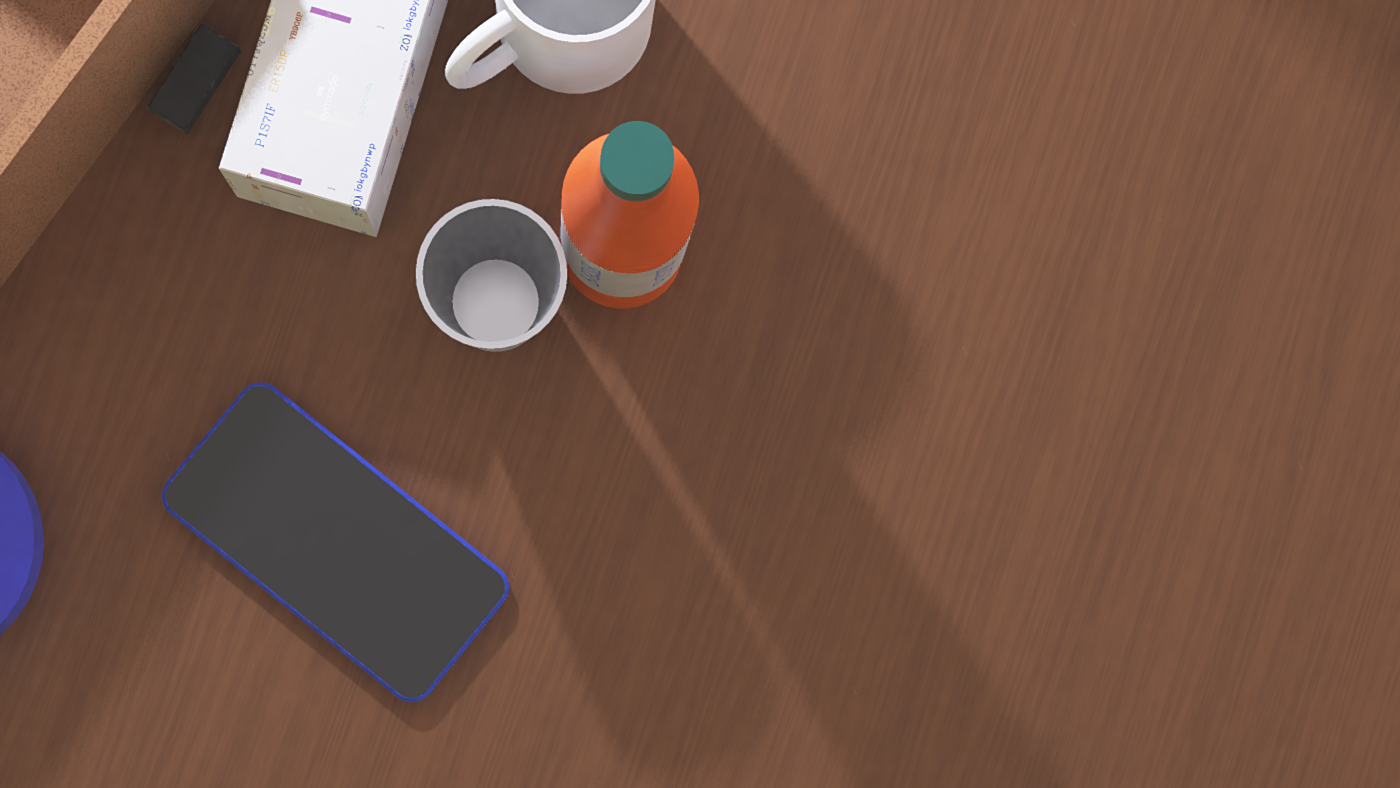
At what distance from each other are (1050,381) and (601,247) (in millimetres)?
270

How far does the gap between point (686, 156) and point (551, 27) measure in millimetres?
91

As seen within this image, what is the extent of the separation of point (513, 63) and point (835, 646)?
1.065 ft

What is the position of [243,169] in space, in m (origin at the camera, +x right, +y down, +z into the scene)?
(-0.209, -0.103, 1.233)

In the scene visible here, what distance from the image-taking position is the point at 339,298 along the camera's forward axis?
51.37 inches

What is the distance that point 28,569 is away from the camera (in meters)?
1.259

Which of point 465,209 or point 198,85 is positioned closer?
point 465,209

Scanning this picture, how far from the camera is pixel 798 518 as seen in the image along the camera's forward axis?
130.6 centimetres

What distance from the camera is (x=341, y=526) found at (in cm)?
128.5

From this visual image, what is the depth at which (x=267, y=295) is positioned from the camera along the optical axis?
4.275ft

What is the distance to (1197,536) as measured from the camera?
4.318 ft

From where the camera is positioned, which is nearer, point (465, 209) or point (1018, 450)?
point (465, 209)

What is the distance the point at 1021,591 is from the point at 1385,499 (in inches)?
7.33

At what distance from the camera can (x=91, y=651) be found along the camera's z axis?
1.281m

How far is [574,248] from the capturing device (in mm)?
1203

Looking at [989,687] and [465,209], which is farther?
[989,687]

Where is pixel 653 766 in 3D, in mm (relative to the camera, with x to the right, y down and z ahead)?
(-22, 178, 1290)
